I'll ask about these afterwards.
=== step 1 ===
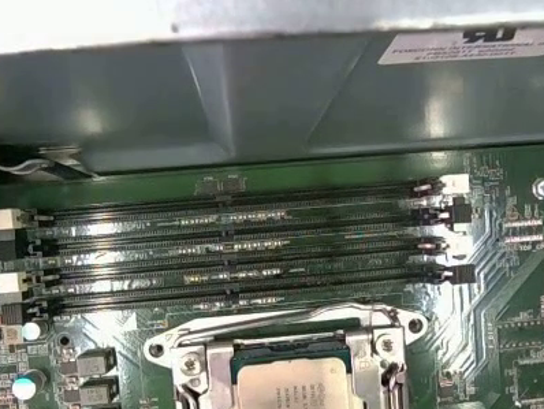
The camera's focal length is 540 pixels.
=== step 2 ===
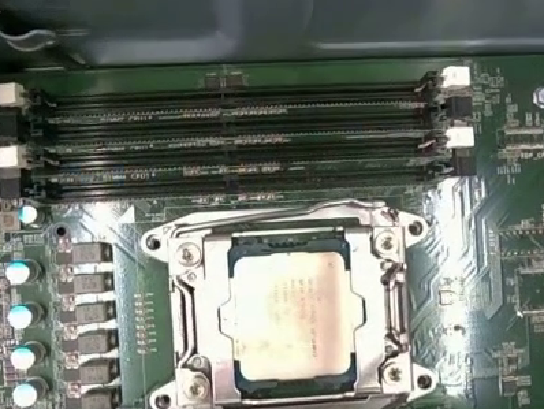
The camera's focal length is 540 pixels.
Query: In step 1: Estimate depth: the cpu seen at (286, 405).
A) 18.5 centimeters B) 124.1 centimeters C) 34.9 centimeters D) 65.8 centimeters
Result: A) 18.5 centimeters
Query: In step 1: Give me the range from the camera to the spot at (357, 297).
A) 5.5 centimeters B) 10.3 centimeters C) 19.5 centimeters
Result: C) 19.5 centimeters
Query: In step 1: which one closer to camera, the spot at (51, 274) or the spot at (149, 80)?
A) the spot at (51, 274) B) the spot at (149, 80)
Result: B) the spot at (149, 80)
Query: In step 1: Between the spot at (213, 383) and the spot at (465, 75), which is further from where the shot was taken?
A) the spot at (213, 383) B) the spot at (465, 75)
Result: A) the spot at (213, 383)
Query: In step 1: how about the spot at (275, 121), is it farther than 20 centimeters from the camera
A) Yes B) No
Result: B) No
